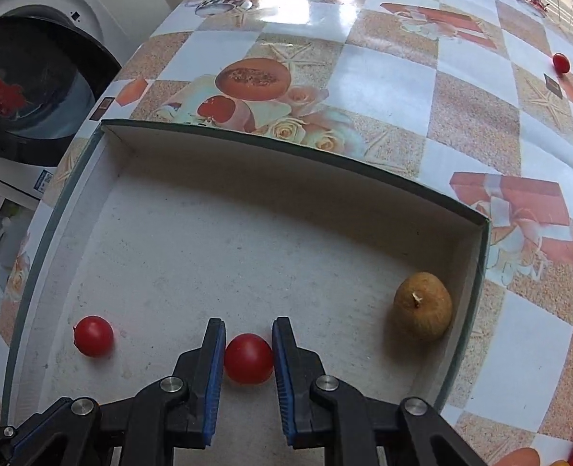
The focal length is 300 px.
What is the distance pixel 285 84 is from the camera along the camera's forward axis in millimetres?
173

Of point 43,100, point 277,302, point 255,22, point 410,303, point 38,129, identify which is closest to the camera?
point 410,303

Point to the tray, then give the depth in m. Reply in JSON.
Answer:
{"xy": [293, 156], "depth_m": 0.125}

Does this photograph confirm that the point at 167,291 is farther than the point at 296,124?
No

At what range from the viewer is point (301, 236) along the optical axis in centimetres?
14.0

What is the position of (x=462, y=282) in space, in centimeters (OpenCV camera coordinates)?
(7.3, 1.9, 10.4)

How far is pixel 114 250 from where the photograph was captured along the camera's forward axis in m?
0.15

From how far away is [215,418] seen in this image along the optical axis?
0.07m

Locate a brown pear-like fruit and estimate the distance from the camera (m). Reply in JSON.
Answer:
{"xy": [421, 306], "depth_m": 0.102}

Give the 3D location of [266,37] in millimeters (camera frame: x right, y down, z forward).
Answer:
(-10, -152, 191)

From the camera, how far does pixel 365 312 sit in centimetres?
12.6

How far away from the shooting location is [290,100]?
0.553 ft

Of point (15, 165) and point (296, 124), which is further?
point (15, 165)

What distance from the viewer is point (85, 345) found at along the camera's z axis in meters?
0.12

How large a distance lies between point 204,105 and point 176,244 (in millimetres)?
97

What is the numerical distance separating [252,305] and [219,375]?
4.7cm

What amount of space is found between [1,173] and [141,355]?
82.5 centimetres

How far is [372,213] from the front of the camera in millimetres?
136

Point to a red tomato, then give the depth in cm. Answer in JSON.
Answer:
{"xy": [249, 358], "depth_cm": 11.0}

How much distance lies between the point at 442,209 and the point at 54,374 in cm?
24.3
